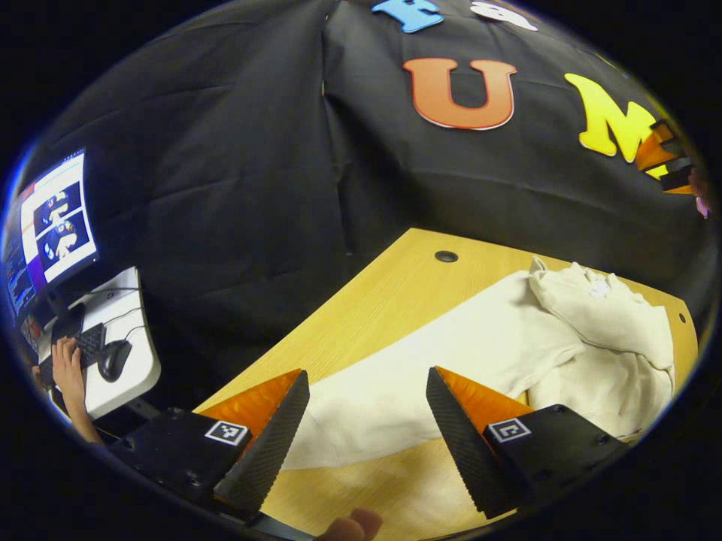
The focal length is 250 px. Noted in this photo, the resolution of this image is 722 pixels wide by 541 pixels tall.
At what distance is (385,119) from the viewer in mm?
539

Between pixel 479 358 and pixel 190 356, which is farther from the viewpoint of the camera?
pixel 190 356

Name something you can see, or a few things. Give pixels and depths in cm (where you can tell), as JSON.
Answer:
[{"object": "side desk", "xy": [124, 361]}, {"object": "cream sweater", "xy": [492, 353], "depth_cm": 25.8}, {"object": "wooden table", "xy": [372, 308], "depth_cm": 36.2}, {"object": "monitor", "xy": [49, 225]}]

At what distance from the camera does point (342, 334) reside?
314 millimetres

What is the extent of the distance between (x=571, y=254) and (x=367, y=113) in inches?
27.73

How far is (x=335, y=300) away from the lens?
1.263 ft

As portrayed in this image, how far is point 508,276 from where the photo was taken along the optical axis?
0.394 metres

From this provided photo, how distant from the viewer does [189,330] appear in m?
0.687

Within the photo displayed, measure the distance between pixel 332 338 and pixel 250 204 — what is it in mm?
522

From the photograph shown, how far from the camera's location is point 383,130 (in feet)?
1.844

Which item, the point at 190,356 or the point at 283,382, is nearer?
the point at 283,382

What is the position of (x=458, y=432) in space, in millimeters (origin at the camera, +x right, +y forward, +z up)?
(43, 78, -83)

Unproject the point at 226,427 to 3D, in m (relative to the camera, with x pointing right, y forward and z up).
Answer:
(-0.053, 0.063, -0.068)

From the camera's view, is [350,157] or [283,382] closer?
[283,382]

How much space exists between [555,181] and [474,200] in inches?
8.94

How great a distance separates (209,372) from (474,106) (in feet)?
4.504

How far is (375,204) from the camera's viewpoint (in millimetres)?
710

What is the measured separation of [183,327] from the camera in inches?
26.37
